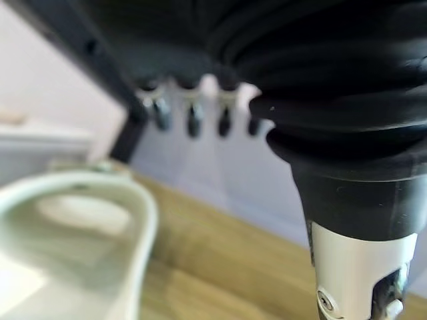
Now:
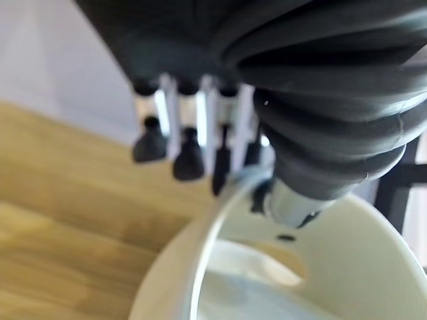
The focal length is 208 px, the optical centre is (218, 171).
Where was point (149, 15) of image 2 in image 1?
on the gripper
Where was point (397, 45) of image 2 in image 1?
on the gripper
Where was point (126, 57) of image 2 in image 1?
on the gripper
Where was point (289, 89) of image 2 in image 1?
on the gripper
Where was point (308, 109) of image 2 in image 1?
on the gripper
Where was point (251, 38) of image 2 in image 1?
on the gripper
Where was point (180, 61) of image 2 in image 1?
on the gripper
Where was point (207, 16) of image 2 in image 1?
on the gripper
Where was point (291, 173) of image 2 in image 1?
on the gripper
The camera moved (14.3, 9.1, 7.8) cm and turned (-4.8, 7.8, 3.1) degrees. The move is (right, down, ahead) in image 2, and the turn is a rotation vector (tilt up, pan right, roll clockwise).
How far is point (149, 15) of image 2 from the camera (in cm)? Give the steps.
In image 1: it moves with the camera, so can't triangulate
Depth by eye ~ 6.5 cm
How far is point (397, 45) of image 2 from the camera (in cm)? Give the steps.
In image 1: it moves with the camera, so can't triangulate
Depth by eye ~ 4.8 cm
